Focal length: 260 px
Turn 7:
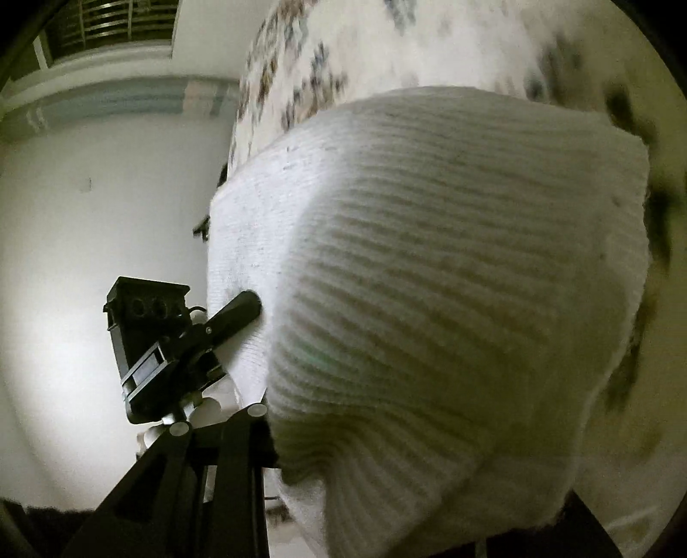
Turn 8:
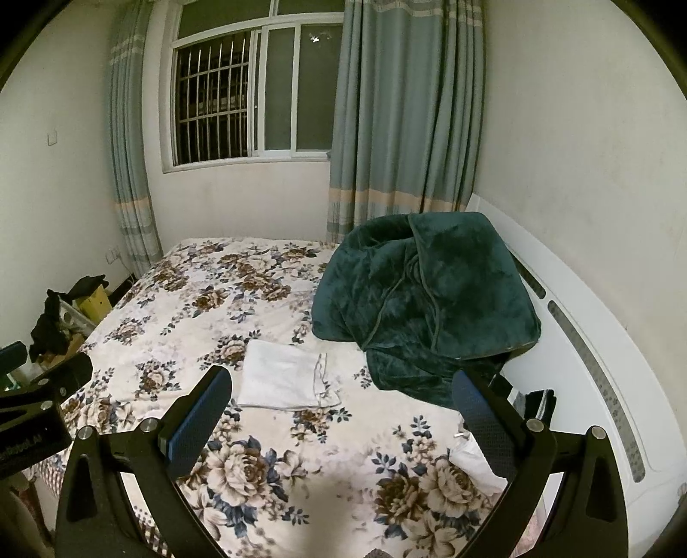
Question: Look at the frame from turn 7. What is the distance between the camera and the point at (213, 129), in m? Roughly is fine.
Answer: I'd say 1.6 m.

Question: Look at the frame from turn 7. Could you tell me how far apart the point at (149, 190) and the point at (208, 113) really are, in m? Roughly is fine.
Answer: The distance is about 0.7 m.

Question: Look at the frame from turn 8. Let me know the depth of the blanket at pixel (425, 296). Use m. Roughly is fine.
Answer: Depth: 0.9 m.

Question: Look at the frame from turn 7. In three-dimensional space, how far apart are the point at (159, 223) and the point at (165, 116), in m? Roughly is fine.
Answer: Straight line: 0.8 m.

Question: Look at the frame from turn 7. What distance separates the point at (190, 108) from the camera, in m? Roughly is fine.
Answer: Maybe 1.3 m.

